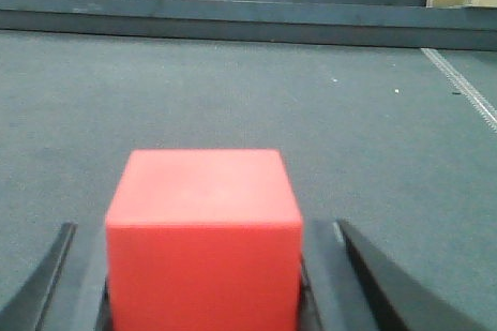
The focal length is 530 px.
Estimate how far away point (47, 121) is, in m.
0.708
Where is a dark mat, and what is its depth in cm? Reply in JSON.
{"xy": [16, 120], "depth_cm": 70.9}
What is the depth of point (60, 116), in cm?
72.4
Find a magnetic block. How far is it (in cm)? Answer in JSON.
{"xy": [204, 276], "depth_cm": 9.0}
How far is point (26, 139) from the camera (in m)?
0.663
